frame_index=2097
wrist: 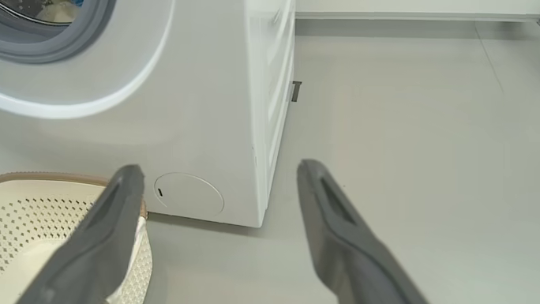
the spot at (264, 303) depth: 0.561 metres
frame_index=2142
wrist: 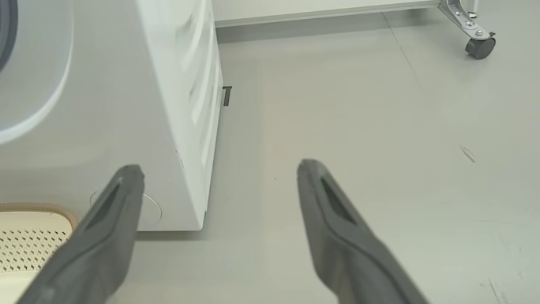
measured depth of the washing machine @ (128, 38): 0.377 metres
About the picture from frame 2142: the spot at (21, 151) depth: 0.489 metres
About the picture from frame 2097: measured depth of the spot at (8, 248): 0.586 metres
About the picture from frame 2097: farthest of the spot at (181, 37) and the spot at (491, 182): The spot at (491, 182)
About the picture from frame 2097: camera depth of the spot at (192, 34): 0.383 metres
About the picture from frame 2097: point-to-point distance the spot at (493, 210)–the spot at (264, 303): 0.396 metres
